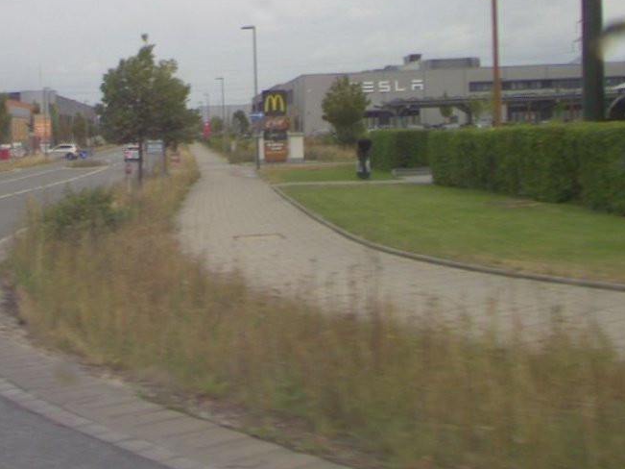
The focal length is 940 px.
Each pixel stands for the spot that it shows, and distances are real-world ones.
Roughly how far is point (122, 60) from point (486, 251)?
832 inches

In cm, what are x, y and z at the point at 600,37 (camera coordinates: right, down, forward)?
(1346, -925, 4890)

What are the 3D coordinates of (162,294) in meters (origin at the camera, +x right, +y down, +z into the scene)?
(-1.47, 0.57, 9.18)

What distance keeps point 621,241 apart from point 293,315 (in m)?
7.22

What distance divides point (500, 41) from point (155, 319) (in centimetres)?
2497

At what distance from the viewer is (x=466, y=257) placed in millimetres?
12286

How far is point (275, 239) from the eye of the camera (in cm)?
1553

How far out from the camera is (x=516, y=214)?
17.4 metres

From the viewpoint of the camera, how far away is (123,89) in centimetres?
3091

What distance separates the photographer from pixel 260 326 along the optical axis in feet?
26.7

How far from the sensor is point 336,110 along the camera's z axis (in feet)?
218

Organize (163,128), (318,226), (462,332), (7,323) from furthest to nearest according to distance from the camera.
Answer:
(163,128), (318,226), (7,323), (462,332)

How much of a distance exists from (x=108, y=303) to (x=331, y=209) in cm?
1279

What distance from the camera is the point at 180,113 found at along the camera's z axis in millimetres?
30990

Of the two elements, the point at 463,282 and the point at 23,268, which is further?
the point at 23,268

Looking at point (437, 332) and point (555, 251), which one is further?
point (555, 251)

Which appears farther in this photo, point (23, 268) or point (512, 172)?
point (512, 172)

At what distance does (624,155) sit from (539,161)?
4270mm

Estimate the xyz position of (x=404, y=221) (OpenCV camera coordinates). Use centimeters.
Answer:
(151, -23, 1718)

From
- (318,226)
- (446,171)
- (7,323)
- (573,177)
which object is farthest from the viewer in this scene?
(446,171)

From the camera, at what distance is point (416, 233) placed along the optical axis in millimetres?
15069

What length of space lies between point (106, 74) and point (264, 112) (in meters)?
18.4

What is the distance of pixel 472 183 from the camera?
2643cm
